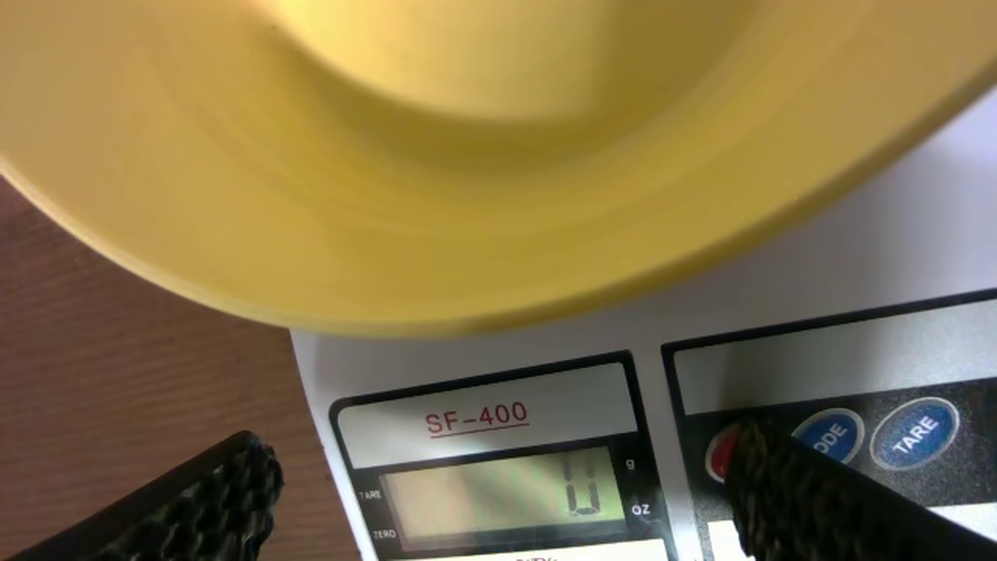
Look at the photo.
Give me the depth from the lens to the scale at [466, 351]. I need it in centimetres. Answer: It's roughly 10.4 centimetres from the lens.
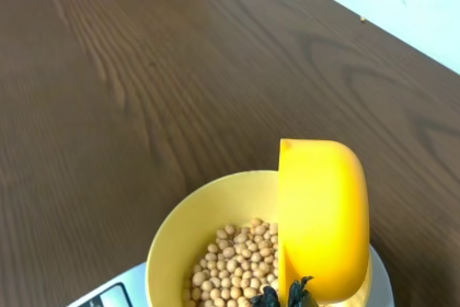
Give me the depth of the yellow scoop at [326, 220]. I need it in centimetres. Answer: It's roughly 11.0 centimetres from the lens.
